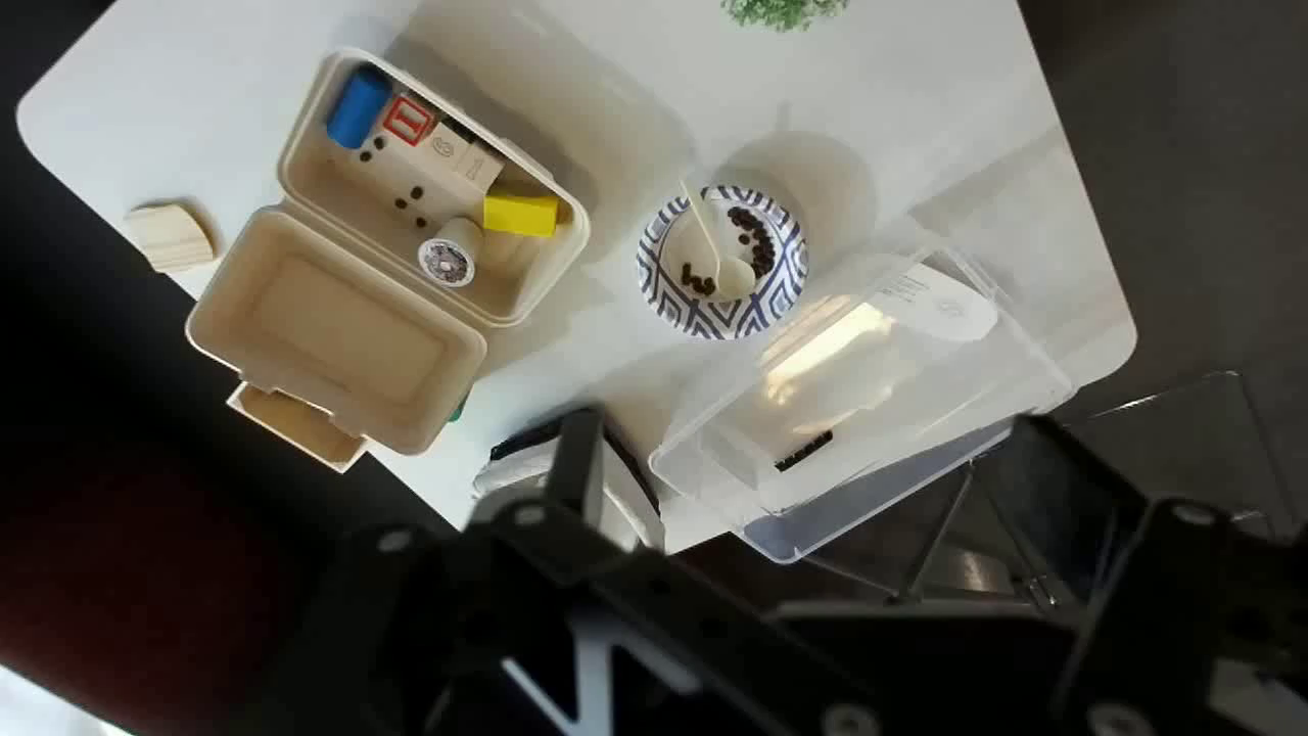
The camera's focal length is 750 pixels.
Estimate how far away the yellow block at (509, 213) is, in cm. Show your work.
True size: about 6.1 cm
Endpoints: (484, 211), (556, 217)
Size in the image = sqrt((556 - 484)^2 + (217 - 211)^2) = 72 px
Depth = focal length * true size / size in the image = 750 * 6.1 / 72 = 63.5 cm
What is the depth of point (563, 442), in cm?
14.1
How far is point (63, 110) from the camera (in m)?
0.644
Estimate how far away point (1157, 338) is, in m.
1.561
